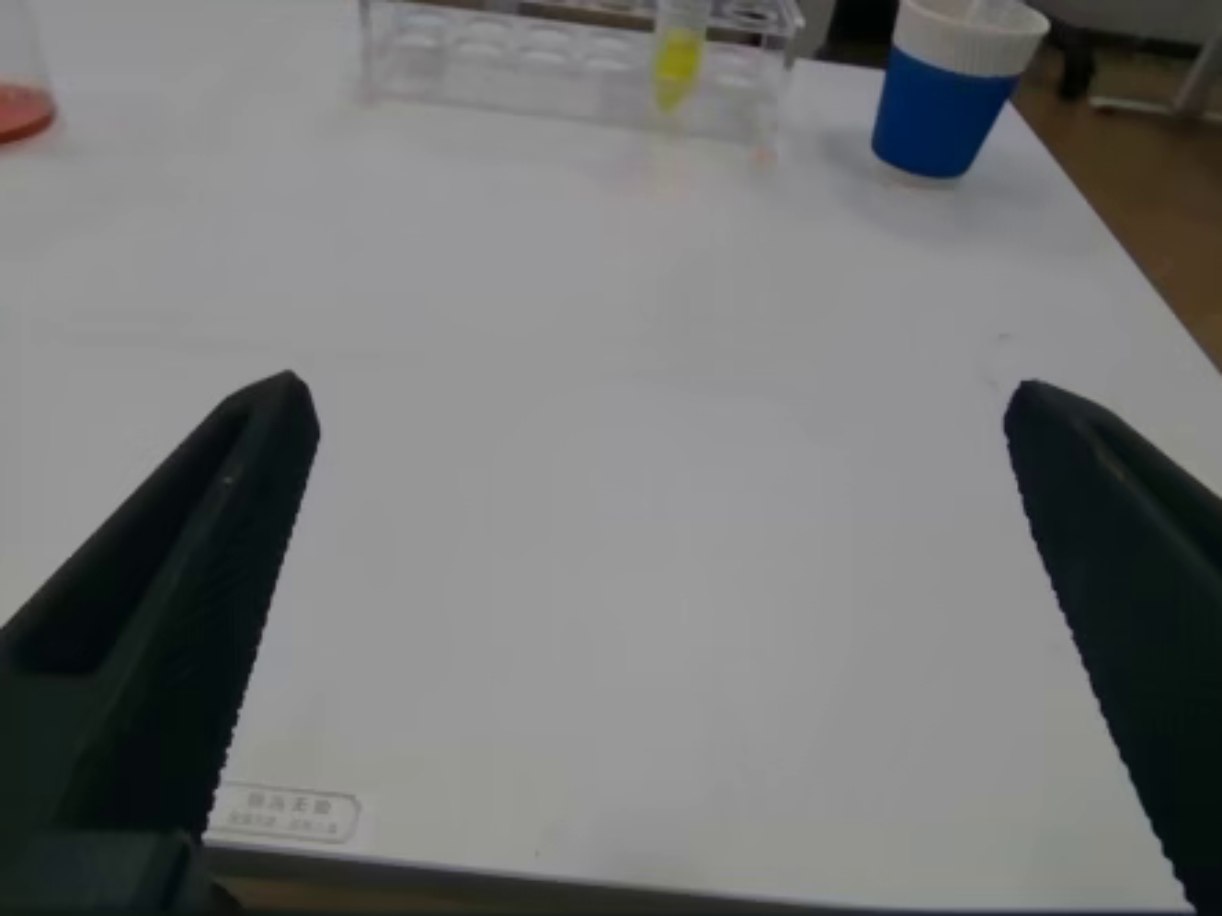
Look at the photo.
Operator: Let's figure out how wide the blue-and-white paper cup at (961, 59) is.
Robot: 6.5 cm.
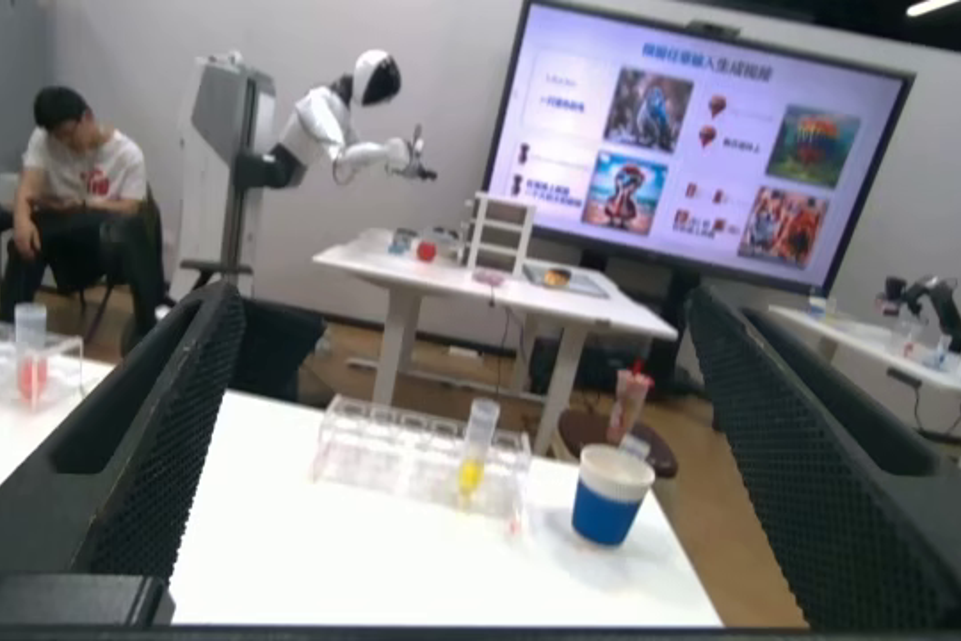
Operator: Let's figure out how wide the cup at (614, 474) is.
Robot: 6.4 cm.
